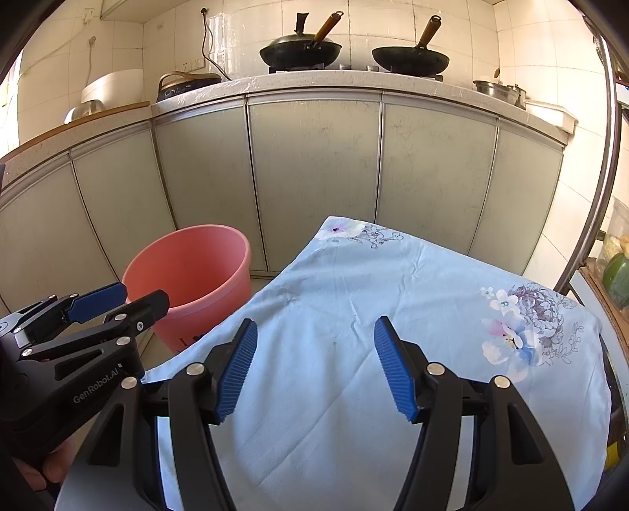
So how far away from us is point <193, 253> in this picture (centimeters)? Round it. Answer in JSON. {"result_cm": 44}
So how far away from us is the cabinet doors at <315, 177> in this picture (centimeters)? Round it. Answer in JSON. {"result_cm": 72}
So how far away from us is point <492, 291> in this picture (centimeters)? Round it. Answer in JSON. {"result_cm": 27}
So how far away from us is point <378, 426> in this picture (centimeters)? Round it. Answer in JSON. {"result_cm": 16}
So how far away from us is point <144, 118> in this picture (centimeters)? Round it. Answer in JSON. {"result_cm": 56}
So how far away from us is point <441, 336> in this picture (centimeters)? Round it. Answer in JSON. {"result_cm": 23}
